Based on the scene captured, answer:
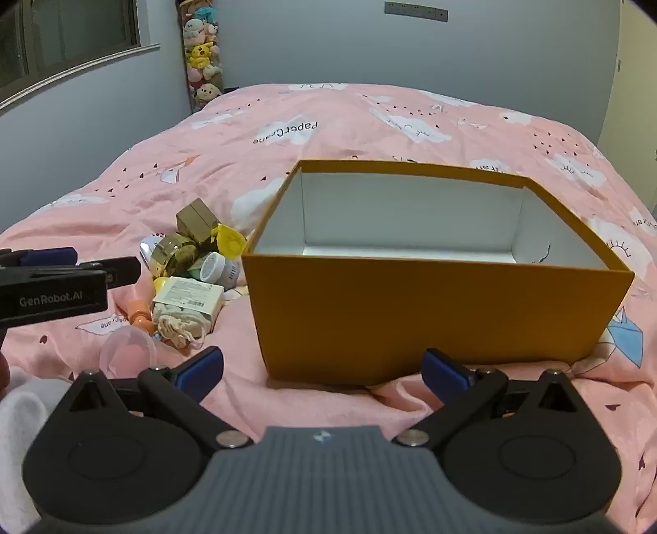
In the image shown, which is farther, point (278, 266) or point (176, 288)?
point (176, 288)

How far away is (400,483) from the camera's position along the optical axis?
43 millimetres

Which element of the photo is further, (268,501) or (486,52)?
(486,52)

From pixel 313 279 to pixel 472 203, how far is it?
0.921ft

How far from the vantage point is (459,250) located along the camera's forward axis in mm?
393

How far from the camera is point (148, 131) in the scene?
5.290 ft

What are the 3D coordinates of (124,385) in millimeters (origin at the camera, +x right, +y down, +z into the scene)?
(-62, 33, 77)

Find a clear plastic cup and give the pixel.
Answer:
[127, 353]

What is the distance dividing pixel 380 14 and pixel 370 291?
223.2 centimetres

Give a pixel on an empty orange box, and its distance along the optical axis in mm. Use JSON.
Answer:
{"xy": [430, 312], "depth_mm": 186}

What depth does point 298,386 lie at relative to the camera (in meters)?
0.230

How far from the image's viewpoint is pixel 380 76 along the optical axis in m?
1.810

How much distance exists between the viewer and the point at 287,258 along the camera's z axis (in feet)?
0.570

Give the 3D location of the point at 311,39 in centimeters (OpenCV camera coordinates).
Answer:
(-8.3, -165.5, 168.3)

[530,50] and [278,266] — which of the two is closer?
[278,266]

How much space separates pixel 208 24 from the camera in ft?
4.956

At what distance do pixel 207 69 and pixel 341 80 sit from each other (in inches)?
38.60

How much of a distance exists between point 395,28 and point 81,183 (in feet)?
7.048

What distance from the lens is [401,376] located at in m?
0.222
